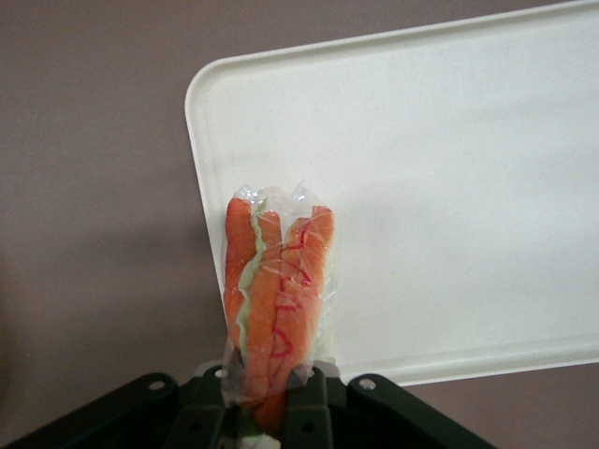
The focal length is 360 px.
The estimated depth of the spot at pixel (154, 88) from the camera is 0.27 metres.
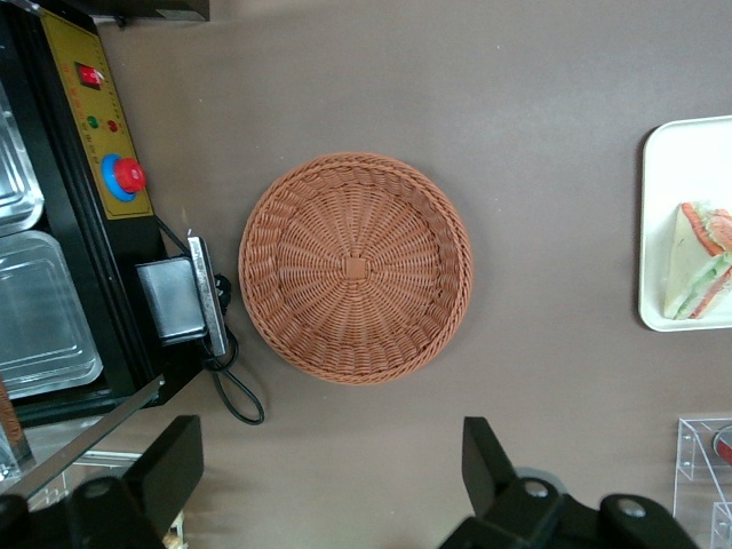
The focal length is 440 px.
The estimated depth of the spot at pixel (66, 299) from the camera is 0.53 metres.
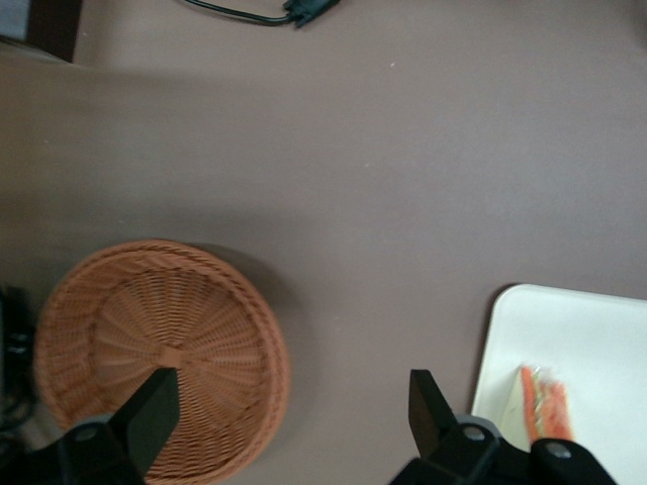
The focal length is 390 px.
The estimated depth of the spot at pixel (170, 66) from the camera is 0.45 metres.
